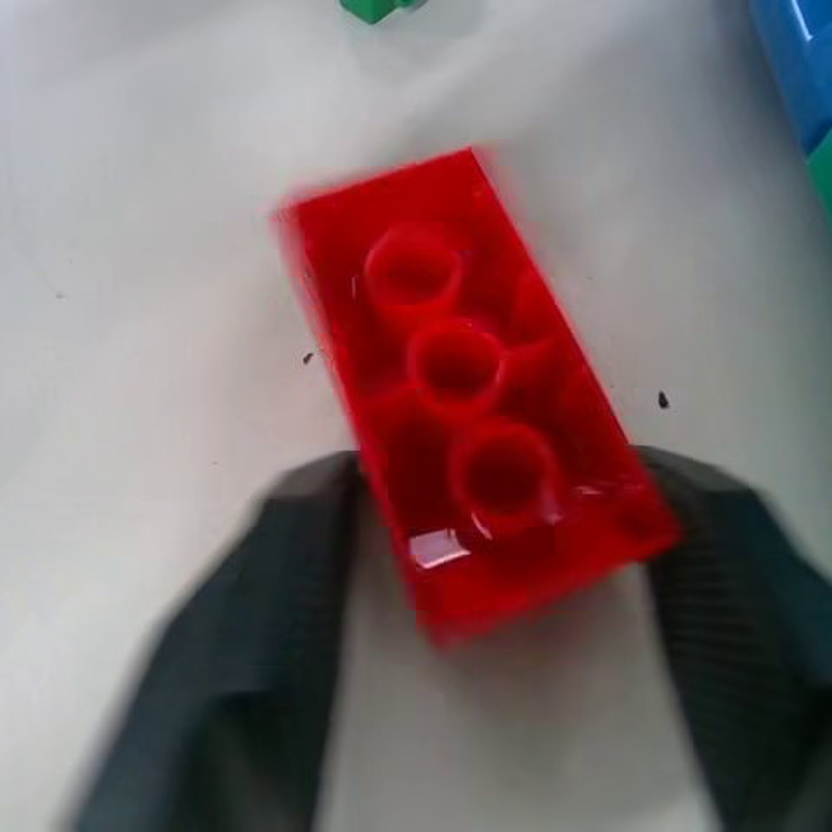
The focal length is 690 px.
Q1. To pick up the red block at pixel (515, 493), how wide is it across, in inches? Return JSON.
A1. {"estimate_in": 1.2}

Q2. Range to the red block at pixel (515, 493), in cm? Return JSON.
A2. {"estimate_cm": 9.0}

